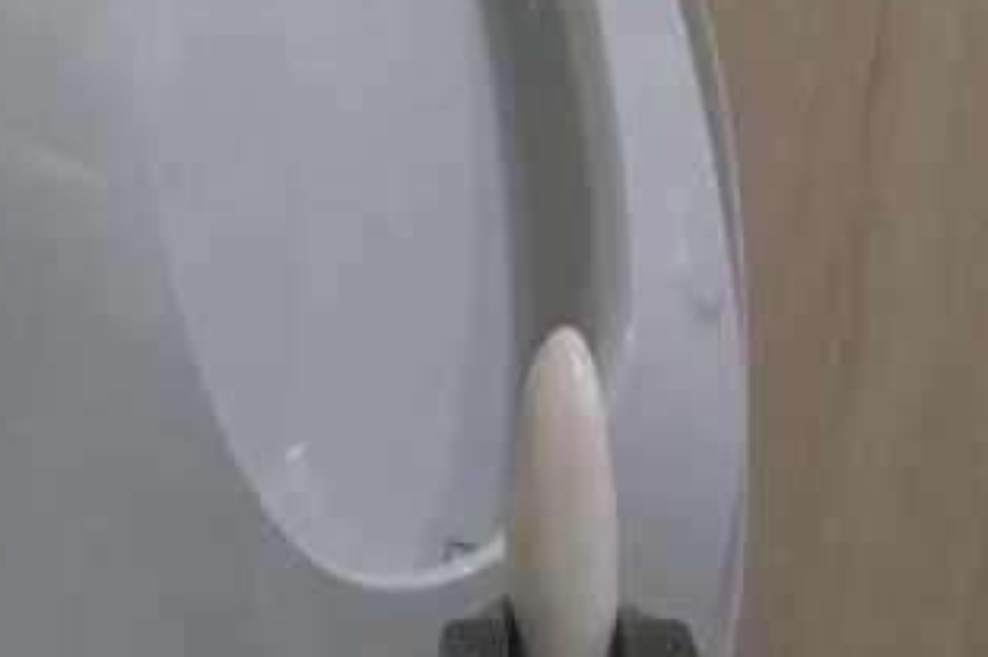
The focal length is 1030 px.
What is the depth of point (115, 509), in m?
0.260
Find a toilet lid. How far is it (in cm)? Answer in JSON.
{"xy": [255, 77], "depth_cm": 37.3}
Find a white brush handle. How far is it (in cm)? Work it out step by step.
Location: (560, 490)
Edges: (509, 549), (617, 549)
Size in the image = 617 - 509 = 108 px
Actual size ≈ 2.0 cm
Depth = focal length * actual size / size in the image = 1030 * 2.0 / 108 = 19.1 cm
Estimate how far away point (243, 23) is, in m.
0.371
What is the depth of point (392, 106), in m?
0.421
